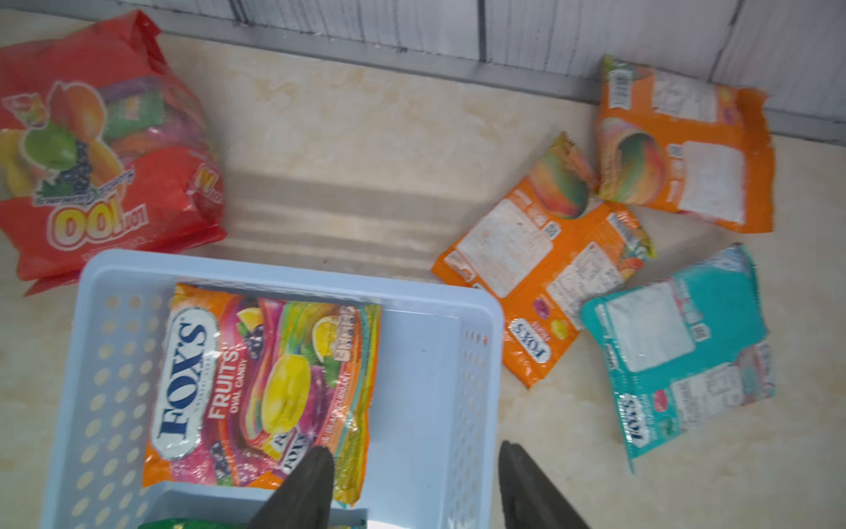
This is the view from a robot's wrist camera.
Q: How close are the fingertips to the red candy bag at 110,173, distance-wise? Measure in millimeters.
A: 271 mm
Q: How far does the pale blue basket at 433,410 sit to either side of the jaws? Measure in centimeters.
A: 1.2 cm right
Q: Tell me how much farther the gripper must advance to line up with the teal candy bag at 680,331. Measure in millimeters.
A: 144 mm
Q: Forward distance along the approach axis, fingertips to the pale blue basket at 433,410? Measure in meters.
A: 0.119 m
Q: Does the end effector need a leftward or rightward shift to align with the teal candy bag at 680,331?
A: Right
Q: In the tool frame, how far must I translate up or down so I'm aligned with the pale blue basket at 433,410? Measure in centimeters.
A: 11.8 cm down
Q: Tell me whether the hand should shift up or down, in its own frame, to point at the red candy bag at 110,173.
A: Up
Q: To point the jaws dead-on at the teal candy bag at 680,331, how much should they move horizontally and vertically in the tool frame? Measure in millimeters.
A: 218 mm right, 57 mm down
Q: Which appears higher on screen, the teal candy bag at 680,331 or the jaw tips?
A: The teal candy bag at 680,331
